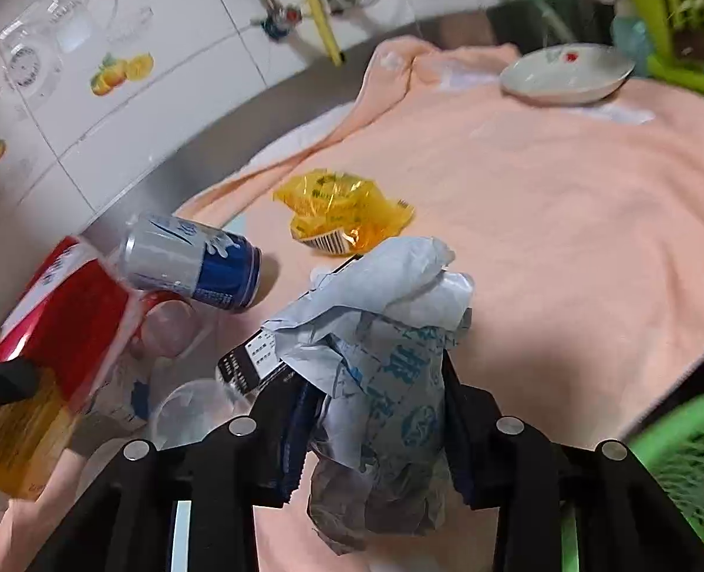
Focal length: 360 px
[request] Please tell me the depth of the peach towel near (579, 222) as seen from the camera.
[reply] About 20.4 cm.
